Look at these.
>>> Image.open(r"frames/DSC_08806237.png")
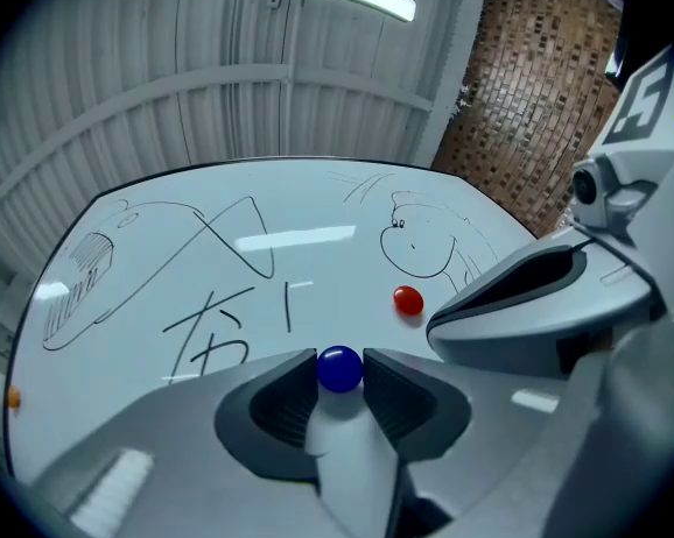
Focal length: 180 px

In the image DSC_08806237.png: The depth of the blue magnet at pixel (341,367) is 0.101 metres.
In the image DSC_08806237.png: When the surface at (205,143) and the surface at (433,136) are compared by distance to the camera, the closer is the surface at (205,143).
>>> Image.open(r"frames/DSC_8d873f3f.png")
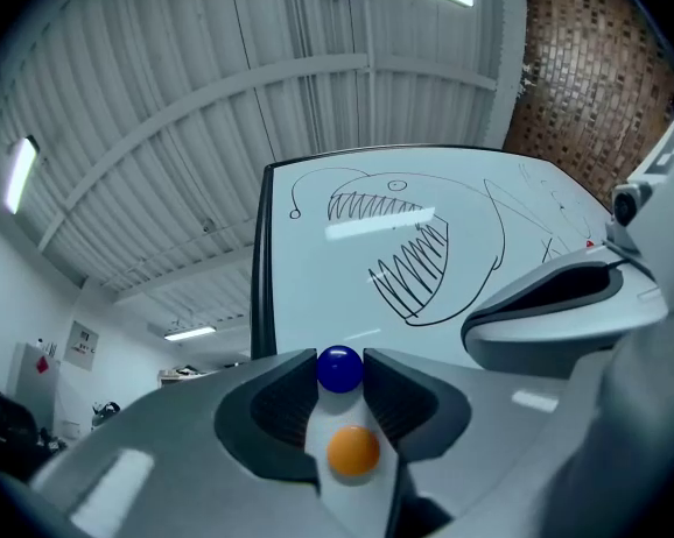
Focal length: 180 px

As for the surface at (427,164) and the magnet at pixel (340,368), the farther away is the surface at (427,164).
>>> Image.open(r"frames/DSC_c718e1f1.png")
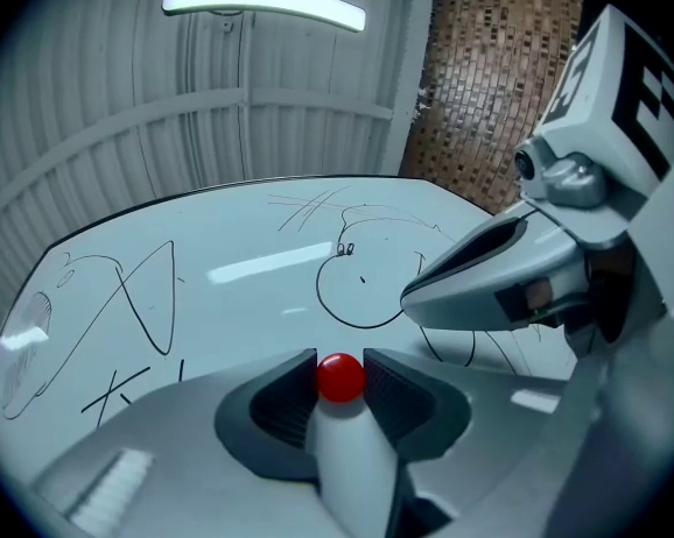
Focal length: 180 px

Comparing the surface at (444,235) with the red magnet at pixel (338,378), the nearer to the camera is the red magnet at pixel (338,378).
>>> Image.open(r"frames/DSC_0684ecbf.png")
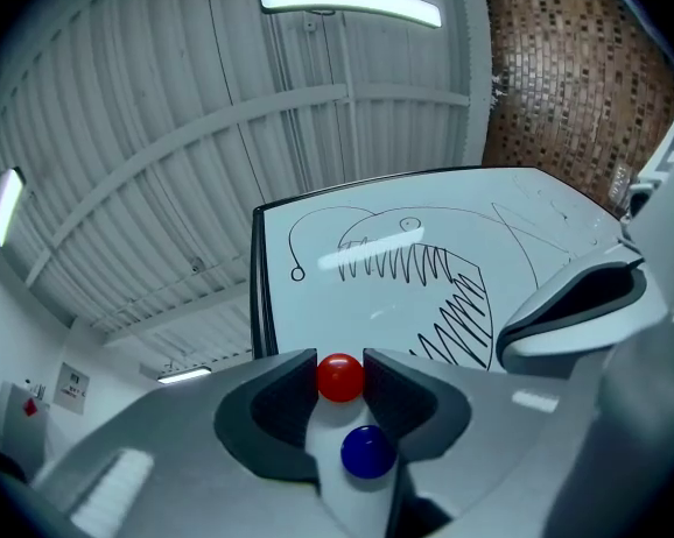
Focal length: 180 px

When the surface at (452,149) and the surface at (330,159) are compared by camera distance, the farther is the surface at (452,149).
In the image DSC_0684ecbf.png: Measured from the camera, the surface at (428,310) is 0.128 metres away.
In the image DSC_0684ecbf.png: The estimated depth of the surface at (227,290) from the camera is 1.742 metres.
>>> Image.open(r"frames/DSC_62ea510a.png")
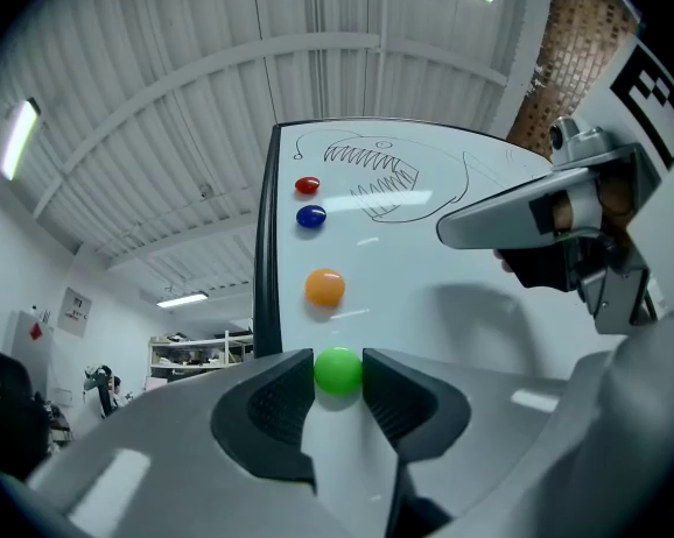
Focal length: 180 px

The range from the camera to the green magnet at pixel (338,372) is 0.108 metres.
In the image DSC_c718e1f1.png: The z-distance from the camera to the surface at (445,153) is 1.084 metres.
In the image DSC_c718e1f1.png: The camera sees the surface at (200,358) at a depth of 0.093 metres.
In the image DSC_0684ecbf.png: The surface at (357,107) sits 1.075 metres from the camera.
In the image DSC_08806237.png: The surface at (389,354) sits 0.089 metres from the camera.
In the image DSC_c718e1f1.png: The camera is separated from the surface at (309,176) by 0.399 metres.
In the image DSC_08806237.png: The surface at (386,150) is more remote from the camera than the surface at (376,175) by 1.238 metres.
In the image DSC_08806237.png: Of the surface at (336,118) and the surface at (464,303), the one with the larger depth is the surface at (336,118).
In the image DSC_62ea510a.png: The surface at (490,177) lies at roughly 0.235 metres from the camera.
